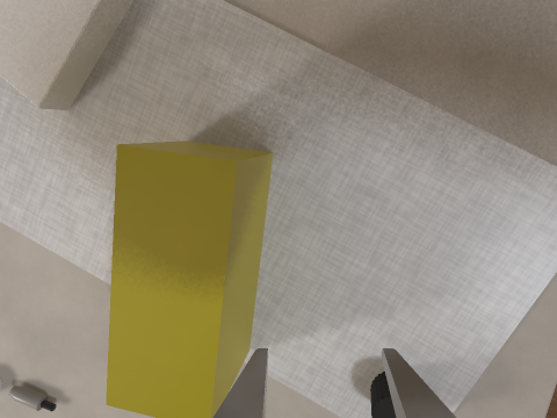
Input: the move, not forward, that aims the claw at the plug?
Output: Left: 209mm, then down: 173mm.
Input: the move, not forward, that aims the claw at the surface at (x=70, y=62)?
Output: Left: 143mm, then up: 72mm.
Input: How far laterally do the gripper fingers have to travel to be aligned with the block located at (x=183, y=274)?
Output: Left: 61mm.
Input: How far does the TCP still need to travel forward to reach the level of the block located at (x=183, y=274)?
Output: 68mm.
